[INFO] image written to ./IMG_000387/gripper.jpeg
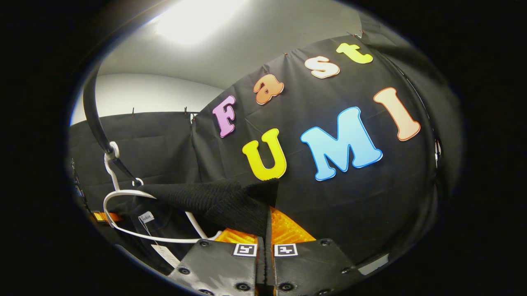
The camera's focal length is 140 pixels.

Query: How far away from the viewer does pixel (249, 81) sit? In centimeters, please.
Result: 98.2 centimeters
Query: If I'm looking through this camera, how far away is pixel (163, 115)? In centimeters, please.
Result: 112.5 centimeters
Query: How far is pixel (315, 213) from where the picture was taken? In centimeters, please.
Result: 62.2 centimeters
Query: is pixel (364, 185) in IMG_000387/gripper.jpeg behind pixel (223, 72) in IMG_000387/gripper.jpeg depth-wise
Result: No
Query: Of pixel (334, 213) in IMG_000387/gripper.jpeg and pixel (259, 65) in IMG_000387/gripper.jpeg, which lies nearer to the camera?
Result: Pixel (334, 213) in IMG_000387/gripper.jpeg
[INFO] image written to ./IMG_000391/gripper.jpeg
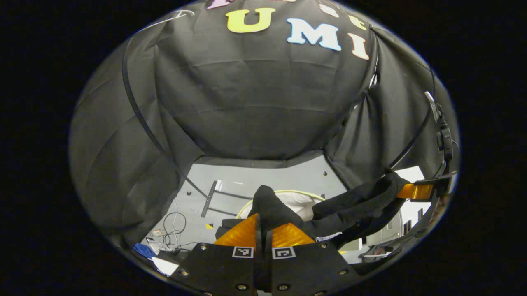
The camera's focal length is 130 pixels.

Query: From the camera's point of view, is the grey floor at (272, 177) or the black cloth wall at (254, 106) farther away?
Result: The grey floor
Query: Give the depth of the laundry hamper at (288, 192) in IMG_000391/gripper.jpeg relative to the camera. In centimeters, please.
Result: 50.8 centimeters
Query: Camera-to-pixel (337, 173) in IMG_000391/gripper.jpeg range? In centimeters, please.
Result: 109.2 centimeters
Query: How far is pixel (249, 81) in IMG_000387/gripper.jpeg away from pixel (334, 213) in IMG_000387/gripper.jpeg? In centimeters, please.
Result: 125.6 centimeters
